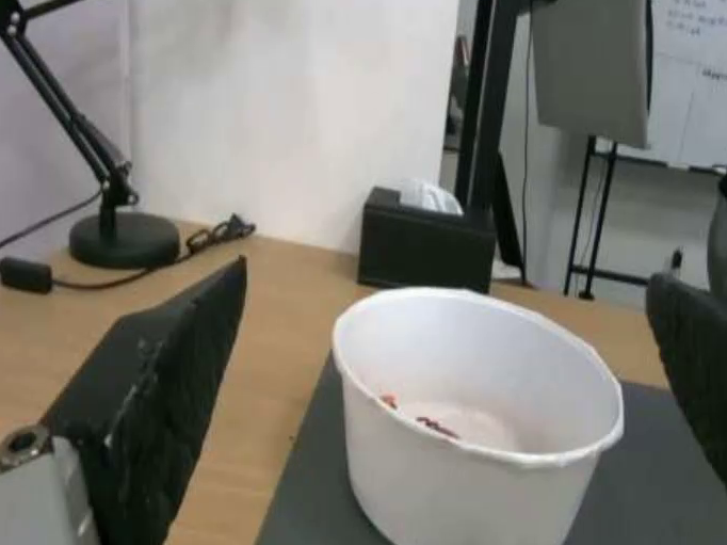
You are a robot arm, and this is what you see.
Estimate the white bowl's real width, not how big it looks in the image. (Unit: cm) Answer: 18
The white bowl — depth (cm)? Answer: 32
